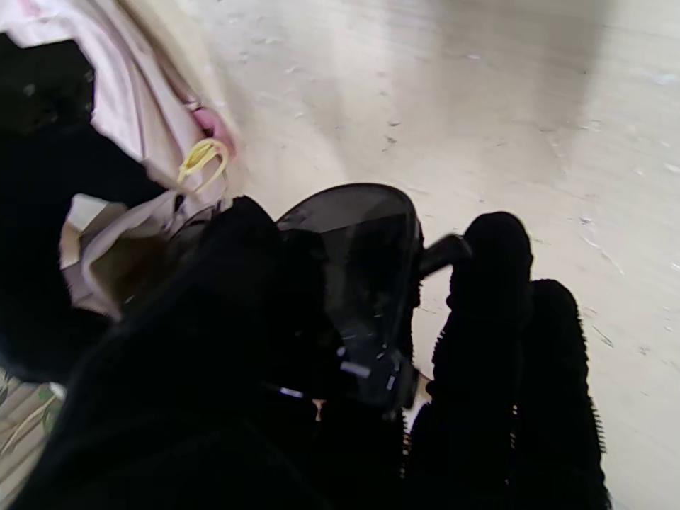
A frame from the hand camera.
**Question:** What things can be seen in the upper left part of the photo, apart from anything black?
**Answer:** Pale pink fabric, a yellow loop, a brighter pink bit

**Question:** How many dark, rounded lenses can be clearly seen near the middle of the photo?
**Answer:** One dark, rounded lens can be clearly seen.

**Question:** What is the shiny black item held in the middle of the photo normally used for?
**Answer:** It looks like a pair of sunglasses, which are worn to shield the eyes from bright light.

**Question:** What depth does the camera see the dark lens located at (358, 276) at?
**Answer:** 4.0in

